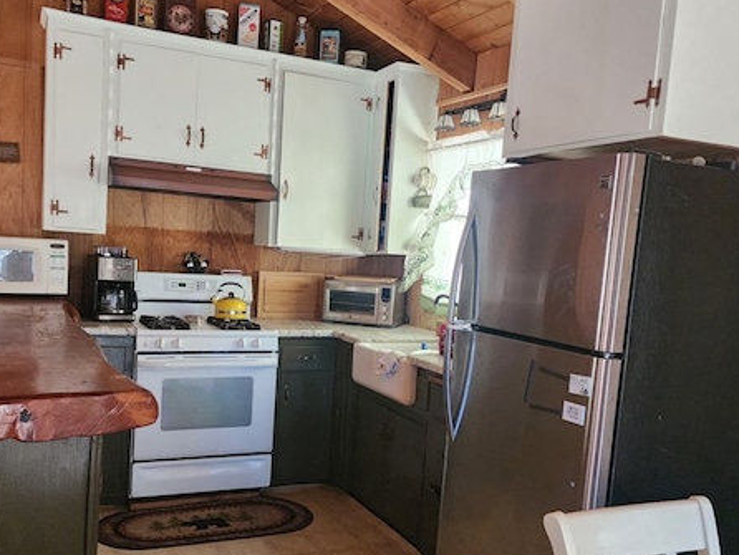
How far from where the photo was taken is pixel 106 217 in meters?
3.59

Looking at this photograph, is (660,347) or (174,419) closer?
(660,347)

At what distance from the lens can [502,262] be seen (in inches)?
87.5

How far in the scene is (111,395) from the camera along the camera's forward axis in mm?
1169

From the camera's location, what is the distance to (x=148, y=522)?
3103 mm

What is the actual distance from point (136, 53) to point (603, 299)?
8.69 feet

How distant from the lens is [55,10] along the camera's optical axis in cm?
328

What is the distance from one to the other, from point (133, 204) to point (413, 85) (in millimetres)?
1671

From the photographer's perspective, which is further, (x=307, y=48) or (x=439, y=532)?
(x=307, y=48)

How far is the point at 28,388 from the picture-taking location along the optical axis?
1159 millimetres

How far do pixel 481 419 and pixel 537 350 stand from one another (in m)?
0.35

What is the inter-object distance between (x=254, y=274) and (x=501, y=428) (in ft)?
7.43

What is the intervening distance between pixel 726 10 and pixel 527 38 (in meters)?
0.65

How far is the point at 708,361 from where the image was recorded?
1.98 m

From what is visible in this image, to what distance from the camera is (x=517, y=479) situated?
209 centimetres

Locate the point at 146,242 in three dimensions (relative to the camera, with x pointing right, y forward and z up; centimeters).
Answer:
(-125, 380, 19)

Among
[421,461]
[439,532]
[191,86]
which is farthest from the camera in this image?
[191,86]

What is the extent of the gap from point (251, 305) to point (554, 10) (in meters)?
2.37

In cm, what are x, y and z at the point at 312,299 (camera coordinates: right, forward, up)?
(-36, 425, -14)

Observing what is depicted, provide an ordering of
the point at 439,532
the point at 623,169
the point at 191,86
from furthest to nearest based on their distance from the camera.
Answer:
the point at 191,86, the point at 439,532, the point at 623,169

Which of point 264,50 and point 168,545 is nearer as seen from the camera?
point 168,545

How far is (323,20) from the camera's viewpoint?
13.5 ft

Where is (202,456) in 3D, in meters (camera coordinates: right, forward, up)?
(-0.84, 3.37, -0.90)
